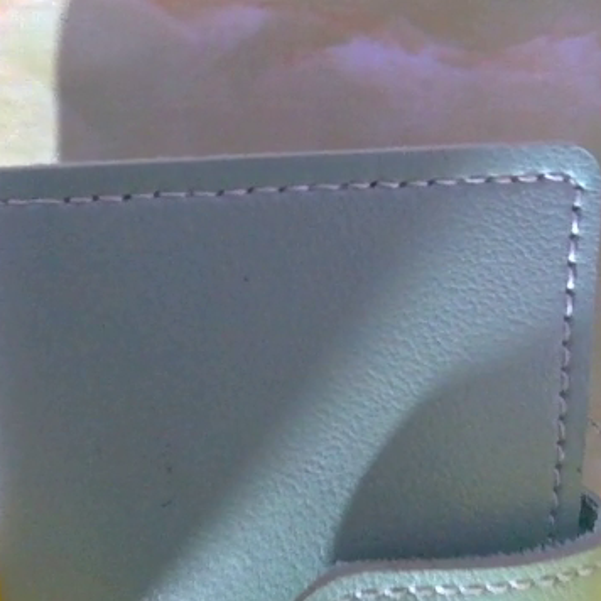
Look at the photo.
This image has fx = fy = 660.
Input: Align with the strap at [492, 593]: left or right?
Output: right
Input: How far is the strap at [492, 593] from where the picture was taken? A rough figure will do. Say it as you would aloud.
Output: three inches
